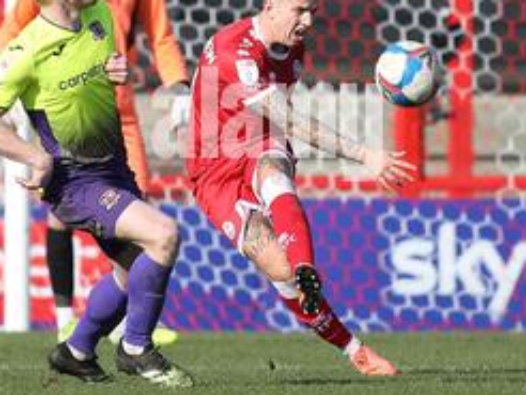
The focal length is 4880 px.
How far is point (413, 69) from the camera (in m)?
16.72
